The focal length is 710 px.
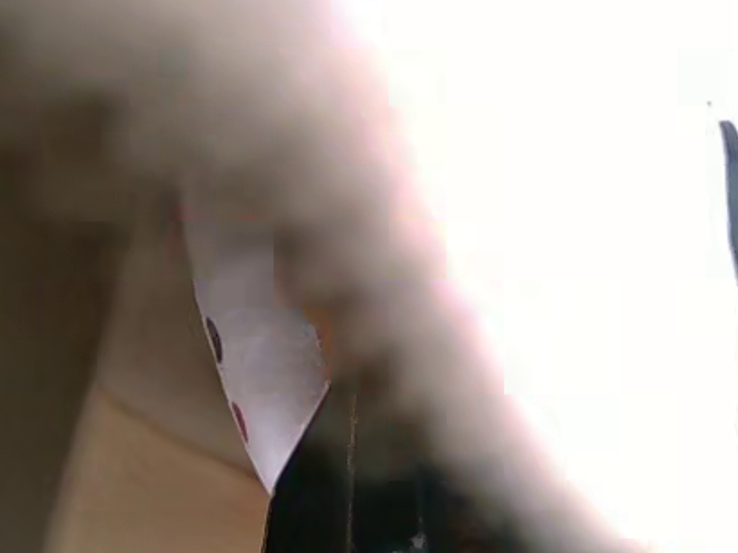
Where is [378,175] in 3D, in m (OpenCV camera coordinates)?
(0.001, -0.013, 0.091)

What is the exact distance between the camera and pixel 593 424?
0.07m

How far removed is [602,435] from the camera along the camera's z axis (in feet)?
0.23

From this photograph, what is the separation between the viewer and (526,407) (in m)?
0.07

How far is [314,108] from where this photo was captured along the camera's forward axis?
0.324 feet

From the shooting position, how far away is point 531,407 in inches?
2.84

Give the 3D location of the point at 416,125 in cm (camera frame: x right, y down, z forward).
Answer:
(0.6, -1.9, 8.8)

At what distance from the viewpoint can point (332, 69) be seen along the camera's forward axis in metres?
0.09

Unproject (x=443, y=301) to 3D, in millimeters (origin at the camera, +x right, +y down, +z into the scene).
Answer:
(9, 3, 83)

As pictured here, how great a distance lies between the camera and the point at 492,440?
71 mm

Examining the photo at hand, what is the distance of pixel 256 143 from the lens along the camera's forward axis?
11.3cm

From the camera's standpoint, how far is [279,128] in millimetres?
107
